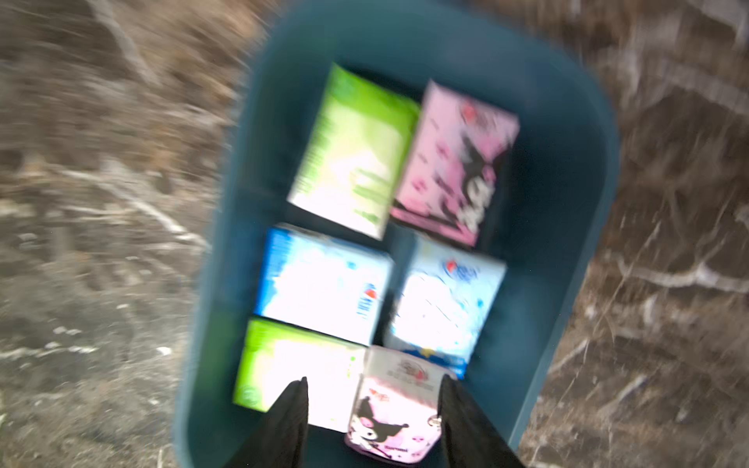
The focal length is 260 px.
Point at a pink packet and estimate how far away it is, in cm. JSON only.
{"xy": [466, 133], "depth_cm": 14.0}
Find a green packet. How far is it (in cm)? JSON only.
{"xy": [365, 124], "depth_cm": 14.0}
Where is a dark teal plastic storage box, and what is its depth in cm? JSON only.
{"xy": [404, 43], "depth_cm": 12.5}
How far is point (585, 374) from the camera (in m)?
0.198
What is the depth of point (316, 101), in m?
0.150
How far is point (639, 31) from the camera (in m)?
0.168
